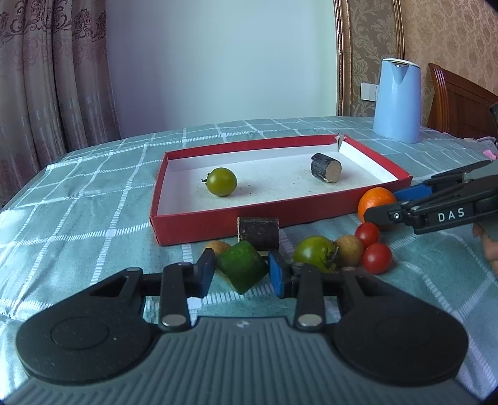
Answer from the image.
What width must the gripper clear to close on the green fruit chunk at (241, 266)? A rough figure will do.
Answer: 3 centimeters
How wide must the gripper open to fit around the green tomato at (220, 182)?
1. 7 centimeters
2. 16 centimeters
3. 2 centimeters
4. 3 centimeters
Answer: 4. 3 centimeters
From the camera's point of view, is the orange or the green tomato at (220, 182) farther away?
1. the orange
2. the green tomato
Answer: 2. the green tomato
Is it the green fruit chunk at (241, 266) or the red-rimmed white tray that's closer to the camera?
1. the green fruit chunk
2. the red-rimmed white tray
Answer: 1. the green fruit chunk
